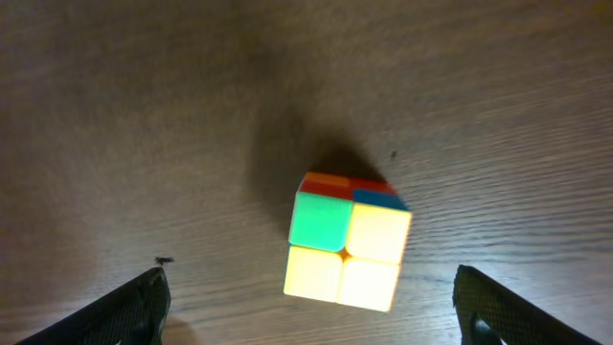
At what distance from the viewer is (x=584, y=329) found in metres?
0.184

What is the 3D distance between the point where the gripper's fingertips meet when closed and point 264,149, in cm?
10.1

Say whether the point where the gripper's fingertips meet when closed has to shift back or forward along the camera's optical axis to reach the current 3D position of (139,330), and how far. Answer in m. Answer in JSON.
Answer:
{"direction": "back", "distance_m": 0.020}

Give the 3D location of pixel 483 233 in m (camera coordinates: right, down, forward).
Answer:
(0.104, 0.036, 0.180)

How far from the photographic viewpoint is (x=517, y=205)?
175mm

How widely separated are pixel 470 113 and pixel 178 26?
169mm

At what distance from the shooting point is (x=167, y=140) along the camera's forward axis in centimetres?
18.6

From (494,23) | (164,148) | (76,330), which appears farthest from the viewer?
(164,148)

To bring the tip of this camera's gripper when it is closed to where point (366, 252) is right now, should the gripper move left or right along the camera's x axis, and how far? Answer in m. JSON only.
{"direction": "right", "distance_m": 0.027}

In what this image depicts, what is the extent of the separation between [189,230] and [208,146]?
0.055 metres

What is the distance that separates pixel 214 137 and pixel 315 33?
0.270ft

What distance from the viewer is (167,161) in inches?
7.41

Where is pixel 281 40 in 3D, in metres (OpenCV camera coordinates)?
(-0.012, -0.072, 0.170)

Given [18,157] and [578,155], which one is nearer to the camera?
[578,155]

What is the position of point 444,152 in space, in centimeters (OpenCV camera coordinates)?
(7.9, -1.0, 17.3)

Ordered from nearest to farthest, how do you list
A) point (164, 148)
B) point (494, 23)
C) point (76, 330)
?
point (76, 330)
point (494, 23)
point (164, 148)

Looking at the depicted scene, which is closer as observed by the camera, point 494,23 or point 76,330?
point 76,330

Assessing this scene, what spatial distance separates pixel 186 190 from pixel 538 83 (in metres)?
0.207

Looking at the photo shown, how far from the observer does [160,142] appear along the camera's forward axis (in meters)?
0.186

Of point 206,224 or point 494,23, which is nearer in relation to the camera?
point 494,23

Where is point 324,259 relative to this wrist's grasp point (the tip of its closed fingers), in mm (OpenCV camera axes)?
(9, 4, 43)

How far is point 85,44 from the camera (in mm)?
180

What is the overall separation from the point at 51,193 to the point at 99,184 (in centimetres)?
3.5

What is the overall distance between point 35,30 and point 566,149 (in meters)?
0.310

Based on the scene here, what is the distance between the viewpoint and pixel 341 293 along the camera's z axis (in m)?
0.140

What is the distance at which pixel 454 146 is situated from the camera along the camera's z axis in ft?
0.565

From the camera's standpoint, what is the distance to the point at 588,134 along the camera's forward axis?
6.53 inches
